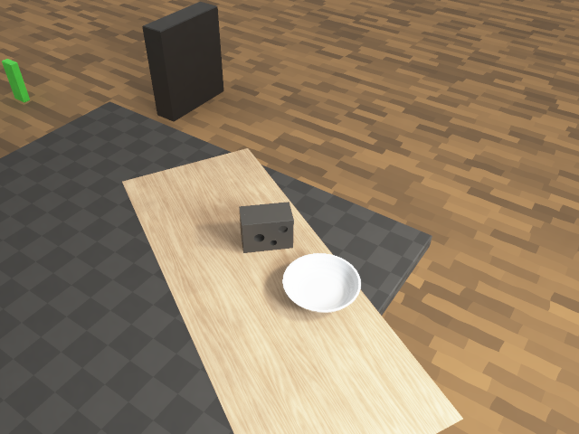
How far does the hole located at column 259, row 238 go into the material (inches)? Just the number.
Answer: 0.4
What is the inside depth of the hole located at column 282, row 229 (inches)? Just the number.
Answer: 0.2
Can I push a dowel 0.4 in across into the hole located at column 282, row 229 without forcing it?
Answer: Yep
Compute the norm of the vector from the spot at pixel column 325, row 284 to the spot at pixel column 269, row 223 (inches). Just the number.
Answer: 5.2
